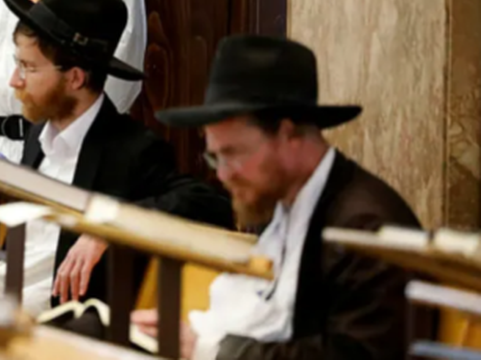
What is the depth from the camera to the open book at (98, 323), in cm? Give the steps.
Opposite edges: (39, 315), (157, 346)
Physical span across the view ~ 26.0 cm
Span in the image = sqrt((157 - 39)**2 + (346 - 315)**2) = 122 px
Focal length ~ 3130 px
Distance = focal length * physical span / span in the image = 3130 * 26.0 / 122 = 667.0 cm
